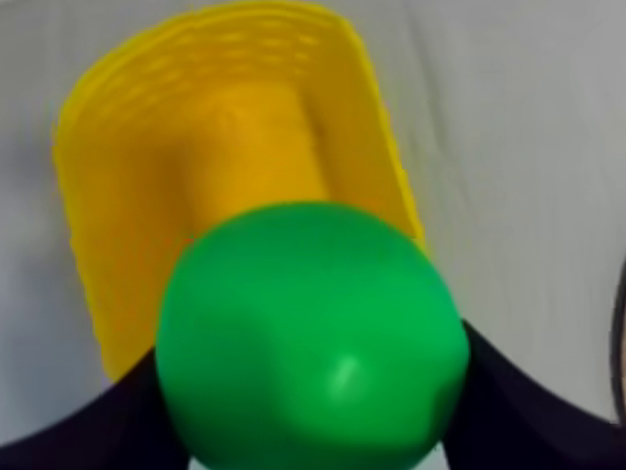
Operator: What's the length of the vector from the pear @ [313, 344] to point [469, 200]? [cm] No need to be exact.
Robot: about 34cm
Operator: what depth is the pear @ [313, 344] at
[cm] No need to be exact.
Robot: about 9cm
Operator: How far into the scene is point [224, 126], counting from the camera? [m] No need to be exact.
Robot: about 0.41m
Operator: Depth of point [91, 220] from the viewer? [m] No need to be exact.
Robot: about 0.32m
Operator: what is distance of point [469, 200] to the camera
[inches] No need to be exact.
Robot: about 16in
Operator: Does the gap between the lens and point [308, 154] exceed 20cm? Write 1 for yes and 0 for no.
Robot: 1
